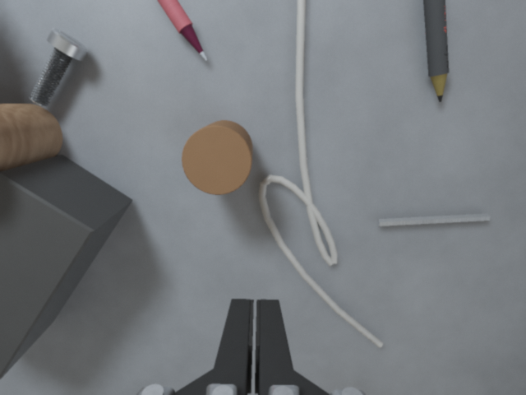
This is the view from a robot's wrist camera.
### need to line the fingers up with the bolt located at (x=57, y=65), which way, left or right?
Left

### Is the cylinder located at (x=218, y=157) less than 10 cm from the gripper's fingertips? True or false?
True

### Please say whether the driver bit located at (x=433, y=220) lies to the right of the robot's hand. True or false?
True

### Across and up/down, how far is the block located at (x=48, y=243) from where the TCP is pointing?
10.5 cm left, then 0.5 cm up

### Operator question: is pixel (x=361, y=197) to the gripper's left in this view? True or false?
False

